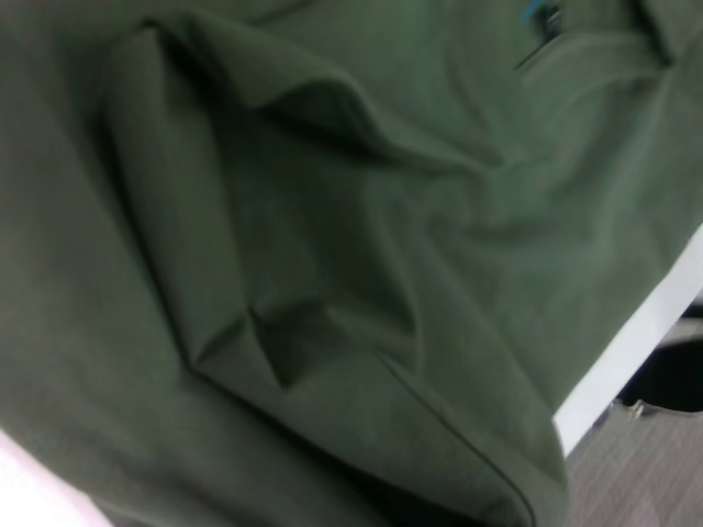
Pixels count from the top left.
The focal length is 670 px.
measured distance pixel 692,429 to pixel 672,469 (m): 0.09
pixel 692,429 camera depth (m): 1.19
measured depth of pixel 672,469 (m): 1.15
